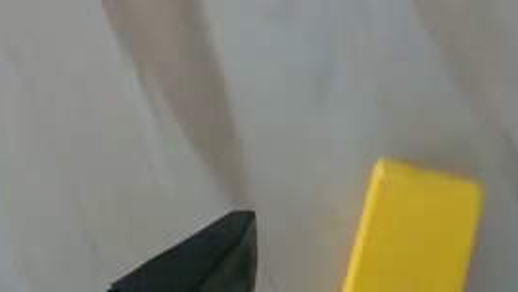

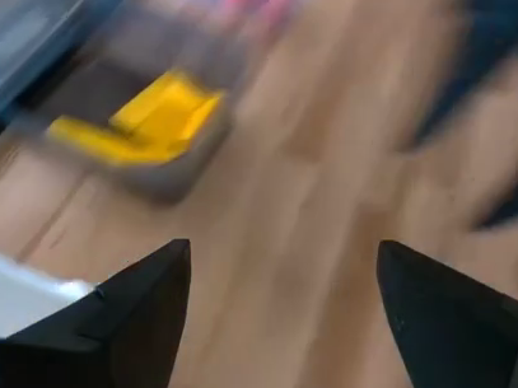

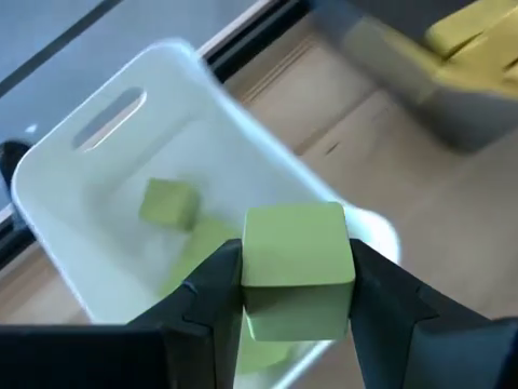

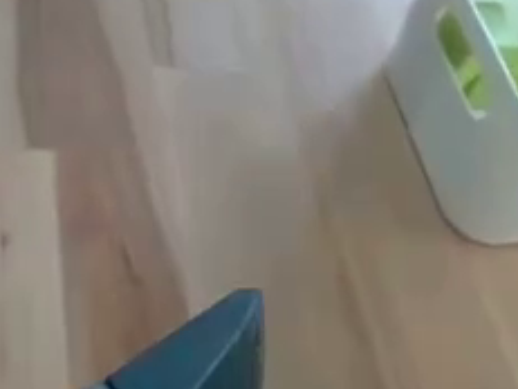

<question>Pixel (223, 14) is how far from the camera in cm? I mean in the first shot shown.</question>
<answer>18 centimeters.</answer>
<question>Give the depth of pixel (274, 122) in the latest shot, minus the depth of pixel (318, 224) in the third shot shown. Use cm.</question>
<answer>25 centimeters.</answer>
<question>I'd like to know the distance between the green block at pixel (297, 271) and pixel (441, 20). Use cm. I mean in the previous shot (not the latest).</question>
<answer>26 centimeters.</answer>
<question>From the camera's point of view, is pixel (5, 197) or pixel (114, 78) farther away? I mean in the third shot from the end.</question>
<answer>Pixel (114, 78).</answer>
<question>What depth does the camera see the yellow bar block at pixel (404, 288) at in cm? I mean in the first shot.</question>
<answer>15 centimeters.</answer>
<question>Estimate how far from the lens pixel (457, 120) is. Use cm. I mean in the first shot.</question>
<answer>17 centimeters.</answer>
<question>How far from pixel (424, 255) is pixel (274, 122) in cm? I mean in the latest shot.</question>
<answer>9 centimeters.</answer>
